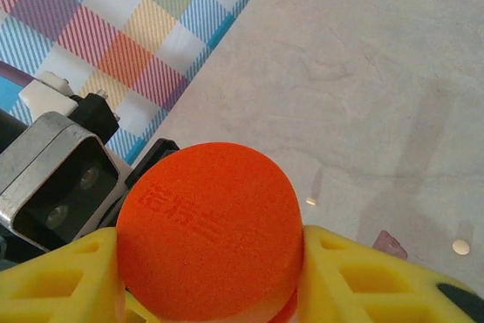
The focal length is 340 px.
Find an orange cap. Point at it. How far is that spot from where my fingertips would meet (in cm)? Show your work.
Where the fingertips would meet: pixel (206, 250), depth ~ 9.3 cm
Orange cap: pixel (211, 237), depth ~ 8.3 cm
Forward = object depth - fingertip depth = 8.3 - 9.3 = -1.0 cm
Right of the fingertips ~ 0.1 cm
Down from the fingertips ~ -0.7 cm
Total distance = sqrt(forward**2 + right**2 + down**2) = sqrt((-1.0)**2 + 0.1**2 + (-0.7)**2) = 1.2 cm
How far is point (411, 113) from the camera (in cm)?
36.4
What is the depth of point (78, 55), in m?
0.665
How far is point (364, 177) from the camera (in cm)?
36.9
